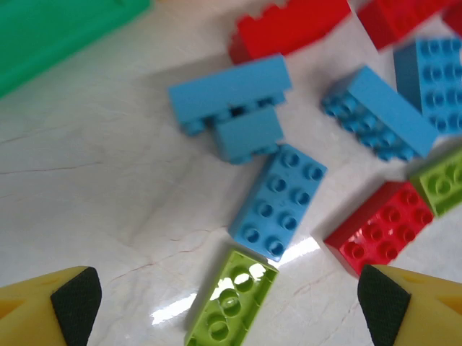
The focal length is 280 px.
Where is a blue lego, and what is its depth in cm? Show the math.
Pixel: (368, 108)
Endpoints: (338, 82), (425, 157)
Apparent size = √((425 - 338)² + (157 - 82)²) = 115 px
Actual size ≈ 6.7 cm
Distance = focal length × actual size / apparent size = 280 × 6.7 / 115 = 16.3 cm
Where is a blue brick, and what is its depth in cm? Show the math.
Pixel: (265, 225)
Endpoints: (252, 248), (305, 154)
Apparent size = √((305 - 252)² + (248 - 154)²) = 108 px
Actual size ≈ 6.2 cm
Distance = focal length × actual size / apparent size = 280 × 6.2 / 108 = 16.1 cm
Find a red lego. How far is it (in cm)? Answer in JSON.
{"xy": [388, 220], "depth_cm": 17.3}
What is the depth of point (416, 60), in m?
0.18
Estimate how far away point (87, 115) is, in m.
0.16
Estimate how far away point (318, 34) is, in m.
0.16
